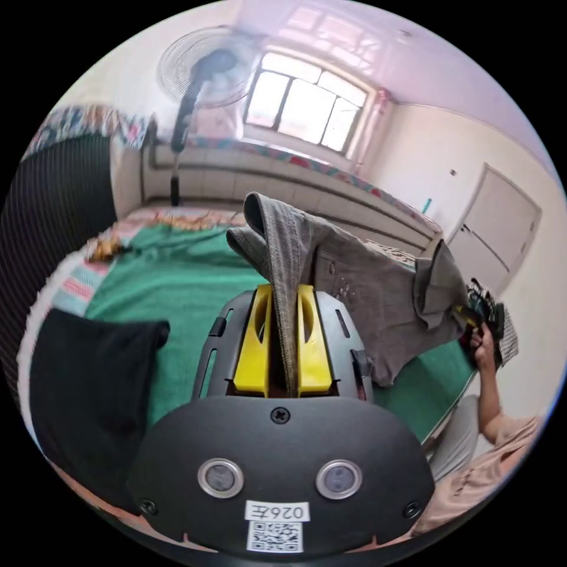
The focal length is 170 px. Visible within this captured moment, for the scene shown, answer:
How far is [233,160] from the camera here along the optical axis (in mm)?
1030

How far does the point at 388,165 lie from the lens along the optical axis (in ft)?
9.03

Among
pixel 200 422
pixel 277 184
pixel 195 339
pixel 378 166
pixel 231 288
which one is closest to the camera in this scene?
pixel 200 422

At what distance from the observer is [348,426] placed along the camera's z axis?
0.04m

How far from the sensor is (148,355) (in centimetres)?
21.5

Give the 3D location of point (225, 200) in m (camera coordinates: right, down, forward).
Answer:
(-0.516, -0.758, 1.250)

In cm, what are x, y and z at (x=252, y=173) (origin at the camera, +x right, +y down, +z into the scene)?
(-27.5, -94.2, 115.3)

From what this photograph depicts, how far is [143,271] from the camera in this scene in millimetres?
392

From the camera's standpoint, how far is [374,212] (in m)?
1.70

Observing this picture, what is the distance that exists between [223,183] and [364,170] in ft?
12.78

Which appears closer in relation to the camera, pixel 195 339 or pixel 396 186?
pixel 195 339

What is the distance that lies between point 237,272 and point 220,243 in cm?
15.8

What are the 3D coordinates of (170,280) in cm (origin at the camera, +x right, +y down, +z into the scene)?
(-33.3, -2.6, 41.2)

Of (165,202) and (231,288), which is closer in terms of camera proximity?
(231,288)

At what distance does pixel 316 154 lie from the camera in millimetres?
2952

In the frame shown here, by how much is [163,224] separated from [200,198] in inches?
33.09

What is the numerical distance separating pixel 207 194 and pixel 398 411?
1.71 metres

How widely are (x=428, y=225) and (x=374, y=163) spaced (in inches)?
92.46

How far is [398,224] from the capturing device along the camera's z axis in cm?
191.0

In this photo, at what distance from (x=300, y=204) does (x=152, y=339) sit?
157.0cm

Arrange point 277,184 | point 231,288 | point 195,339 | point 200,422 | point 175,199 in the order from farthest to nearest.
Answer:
point 277,184 → point 175,199 → point 231,288 → point 195,339 → point 200,422

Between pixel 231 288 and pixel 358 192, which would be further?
pixel 358 192

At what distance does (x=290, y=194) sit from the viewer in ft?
4.49
